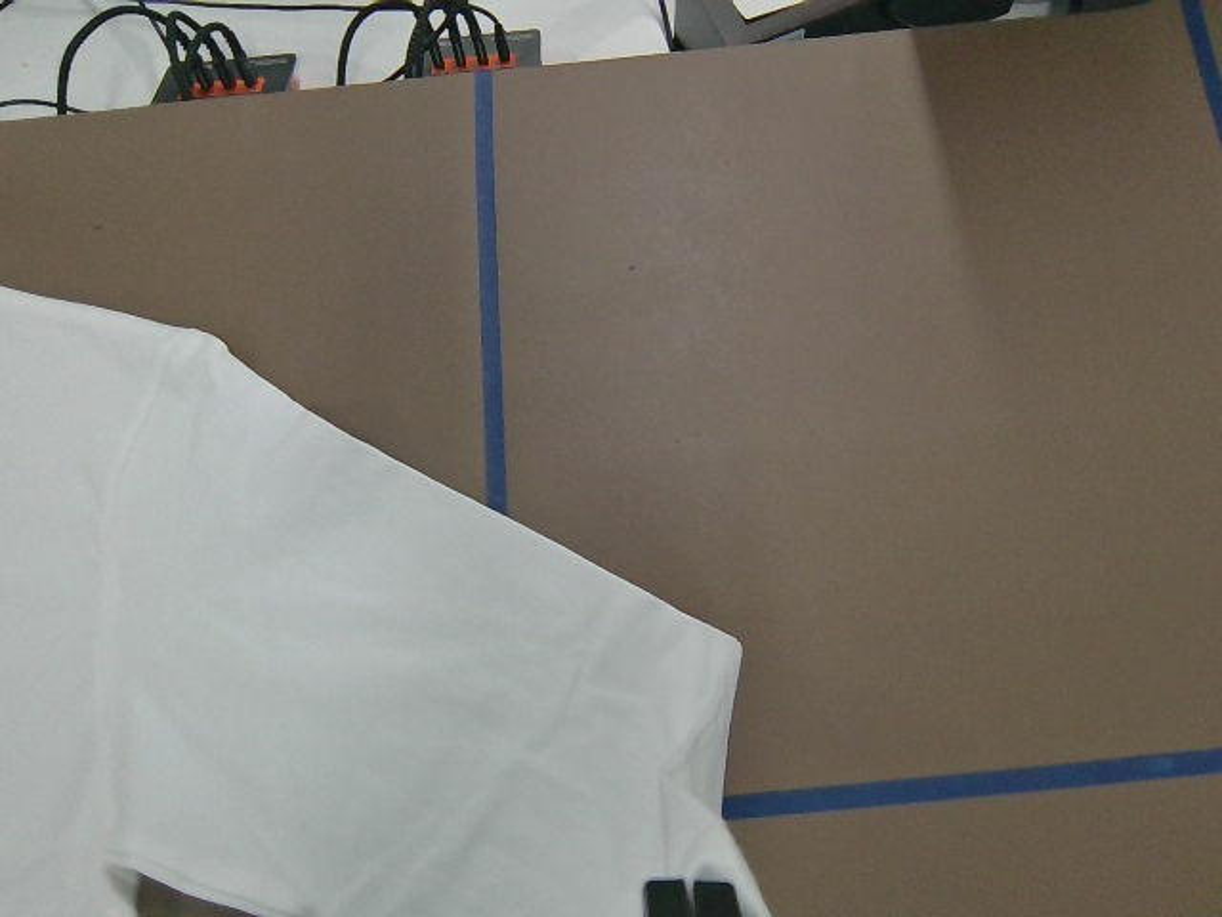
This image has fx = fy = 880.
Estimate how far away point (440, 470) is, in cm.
43.4
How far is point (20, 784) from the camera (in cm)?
39.2
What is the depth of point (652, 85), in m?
0.500
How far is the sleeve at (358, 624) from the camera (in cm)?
41.2
